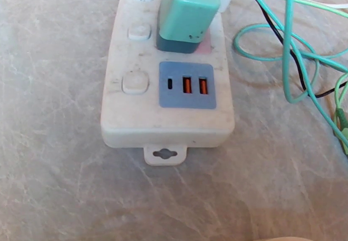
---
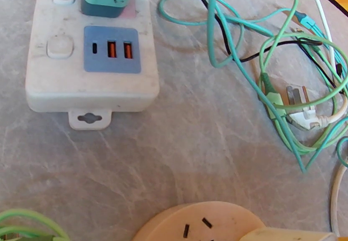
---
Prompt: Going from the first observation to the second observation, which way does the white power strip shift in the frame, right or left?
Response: left

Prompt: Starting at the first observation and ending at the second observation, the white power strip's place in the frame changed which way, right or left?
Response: left

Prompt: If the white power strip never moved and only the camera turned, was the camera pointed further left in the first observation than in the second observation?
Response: yes

